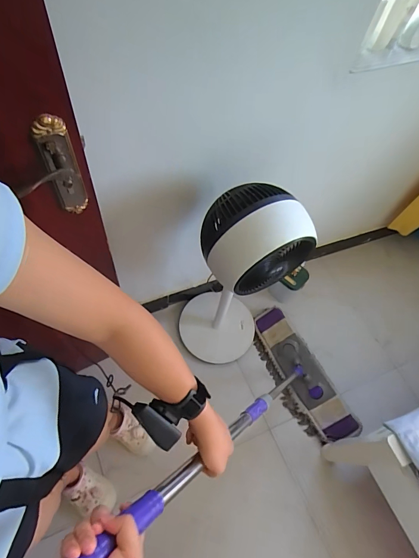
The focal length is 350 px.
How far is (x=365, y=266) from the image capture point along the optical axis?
158.1cm

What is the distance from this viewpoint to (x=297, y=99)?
0.967 metres

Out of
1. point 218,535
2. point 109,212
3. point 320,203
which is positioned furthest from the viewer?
point 320,203

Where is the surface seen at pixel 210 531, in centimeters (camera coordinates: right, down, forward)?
(0.1, 85.0, 121.7)

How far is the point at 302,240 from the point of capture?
30.34 inches

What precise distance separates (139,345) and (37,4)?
385 millimetres

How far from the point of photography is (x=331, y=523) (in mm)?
1226

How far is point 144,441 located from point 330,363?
823mm

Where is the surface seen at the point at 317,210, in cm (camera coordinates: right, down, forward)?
(44.6, -28.7, 147.7)

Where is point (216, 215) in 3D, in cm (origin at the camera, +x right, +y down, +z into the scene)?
(1.4, -14.6, 80.9)

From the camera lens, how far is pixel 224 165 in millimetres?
1344

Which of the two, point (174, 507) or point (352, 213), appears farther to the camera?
point (352, 213)

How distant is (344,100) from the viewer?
964 mm

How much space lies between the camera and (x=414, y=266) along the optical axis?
1514mm

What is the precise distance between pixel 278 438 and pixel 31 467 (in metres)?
1.131

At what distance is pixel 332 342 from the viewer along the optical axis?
1.543 meters

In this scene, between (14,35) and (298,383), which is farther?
(298,383)

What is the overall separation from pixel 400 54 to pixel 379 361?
109.6cm

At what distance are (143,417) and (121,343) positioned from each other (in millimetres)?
129

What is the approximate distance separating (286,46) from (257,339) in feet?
3.463

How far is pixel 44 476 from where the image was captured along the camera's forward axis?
469 millimetres

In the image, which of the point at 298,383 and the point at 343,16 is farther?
the point at 298,383

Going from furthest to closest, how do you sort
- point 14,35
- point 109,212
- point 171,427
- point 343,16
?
point 109,212, point 343,16, point 171,427, point 14,35
